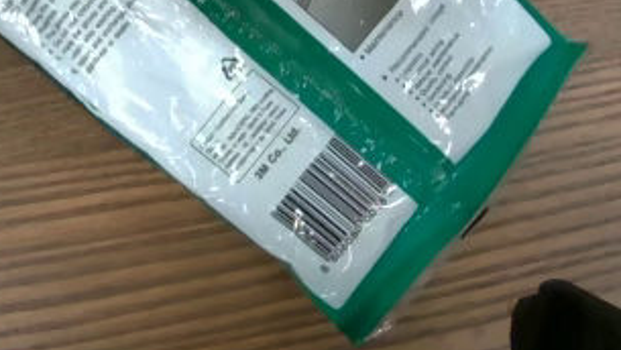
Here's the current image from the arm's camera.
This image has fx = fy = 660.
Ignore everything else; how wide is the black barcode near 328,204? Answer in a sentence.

It measures about 1.1 inches.

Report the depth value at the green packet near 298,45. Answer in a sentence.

It's about 8.8 inches away.

